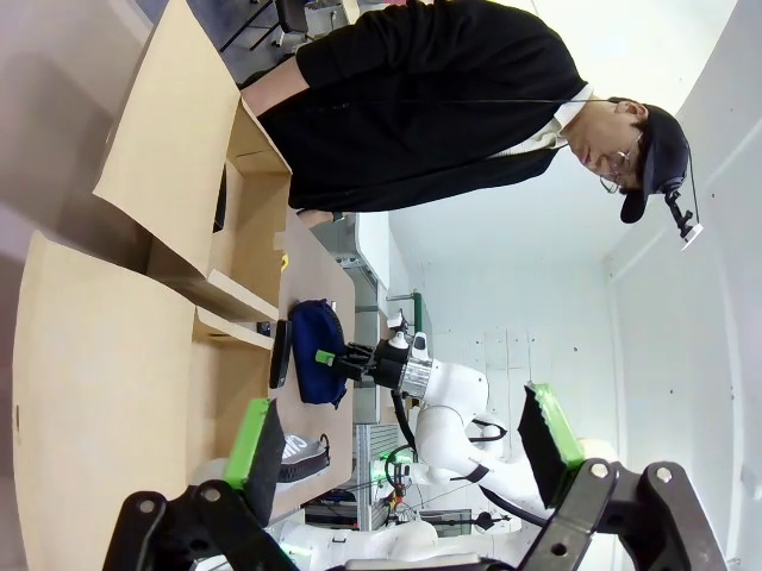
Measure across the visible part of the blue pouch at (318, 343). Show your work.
Actual size ≈ 21.6 cm
Opposite edges: (314, 299), (324, 402)
Size in the image = √((324 − 314)² + (402 − 299)²) = 103 px
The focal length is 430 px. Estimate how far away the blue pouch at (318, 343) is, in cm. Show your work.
Distance from the camera = focal length × actual size / size in the image = 430 × 21.6 / 103 = 90.2 cm
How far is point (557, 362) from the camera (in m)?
3.187
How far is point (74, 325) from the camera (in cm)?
23.6
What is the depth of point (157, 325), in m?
0.330
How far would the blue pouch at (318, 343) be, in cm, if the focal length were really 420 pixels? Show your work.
Distance from the camera = focal length × actual size / size in the image = 420 × 21.6 / 103 = 88.1 cm
